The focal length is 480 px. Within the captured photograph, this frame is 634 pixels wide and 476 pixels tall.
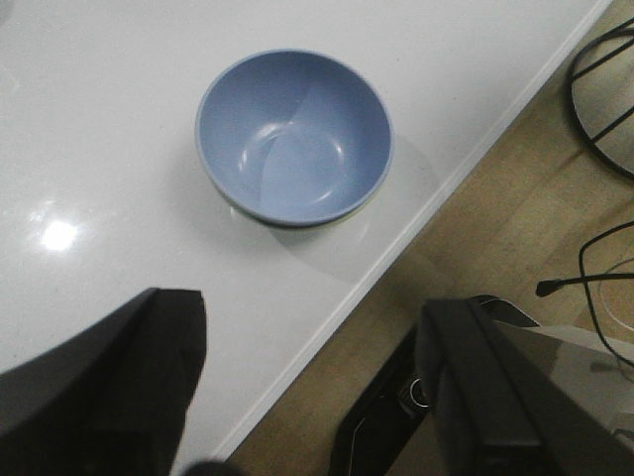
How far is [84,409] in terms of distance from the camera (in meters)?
0.076

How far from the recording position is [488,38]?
17.08 inches

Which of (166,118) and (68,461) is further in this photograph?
(166,118)

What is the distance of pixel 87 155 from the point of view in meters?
0.397

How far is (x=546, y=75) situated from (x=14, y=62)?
46.1 cm

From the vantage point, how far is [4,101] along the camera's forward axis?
41.2 centimetres

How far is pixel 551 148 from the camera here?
1275 mm

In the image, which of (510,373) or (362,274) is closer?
(510,373)

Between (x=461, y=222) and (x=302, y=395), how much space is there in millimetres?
561

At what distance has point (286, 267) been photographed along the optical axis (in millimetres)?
370

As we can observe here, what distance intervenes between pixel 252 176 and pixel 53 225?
0.522ft

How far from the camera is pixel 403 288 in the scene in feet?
3.814

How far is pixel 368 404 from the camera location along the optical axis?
0.993 m

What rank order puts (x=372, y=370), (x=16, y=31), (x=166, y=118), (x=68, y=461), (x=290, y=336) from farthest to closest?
1. (x=372, y=370)
2. (x=16, y=31)
3. (x=166, y=118)
4. (x=290, y=336)
5. (x=68, y=461)

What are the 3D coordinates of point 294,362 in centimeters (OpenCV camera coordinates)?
(-1.7, 10.5, 34.9)

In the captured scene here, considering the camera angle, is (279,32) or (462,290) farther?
(462,290)

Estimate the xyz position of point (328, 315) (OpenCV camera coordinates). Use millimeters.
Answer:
(8, 74, 359)

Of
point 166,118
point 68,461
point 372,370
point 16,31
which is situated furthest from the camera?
point 372,370

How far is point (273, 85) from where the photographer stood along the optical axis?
1.201 ft

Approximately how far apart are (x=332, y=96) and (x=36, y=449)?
0.332 m

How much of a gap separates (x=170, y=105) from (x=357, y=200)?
198 mm

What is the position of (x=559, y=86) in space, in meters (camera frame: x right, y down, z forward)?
(0.655, -0.350, 1.330)

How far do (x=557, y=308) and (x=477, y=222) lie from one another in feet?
0.877
